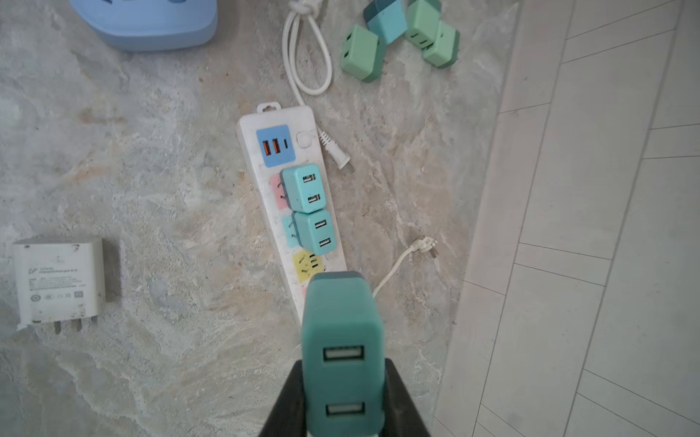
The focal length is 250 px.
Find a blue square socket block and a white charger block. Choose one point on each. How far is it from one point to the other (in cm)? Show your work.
Blue square socket block: pixel (273, 137), depth ≈ 25.8 cm
White charger block: pixel (59, 267), depth ≈ 19.6 cm
Gap across the image ≈ 19.5 cm
Depth gap = 25.8 - 19.6 = 6.2 cm
Straight-line distance = √(gap across the image² + depth gap²) = √(19.5² + 6.2²) = 20.5 cm
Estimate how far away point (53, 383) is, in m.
0.222
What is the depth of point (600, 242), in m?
0.360
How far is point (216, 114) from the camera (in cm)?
25.6
